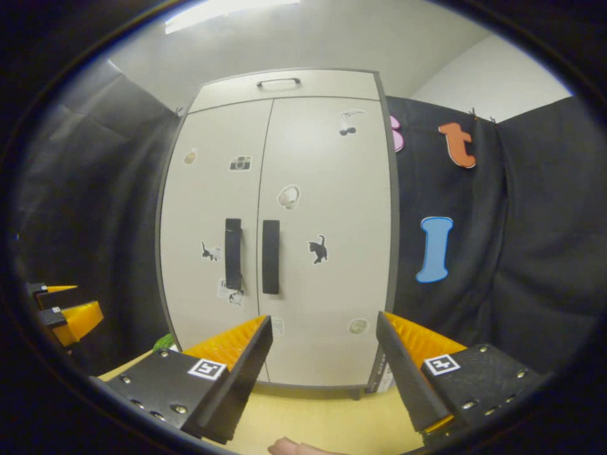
lens-to-black cat @ (317, 248) distance (centimetres): 37.6
range to pixel (300, 230) (centimetres): 38.0
range to the cabinet @ (280, 227) (centimetres): 38.5
Distance (pixel (190, 268), the cabinet @ (280, 227)) (centimetres): 26.6
camera distance pixel (190, 268) minus pixel (342, 184) (centimetres): 6.4
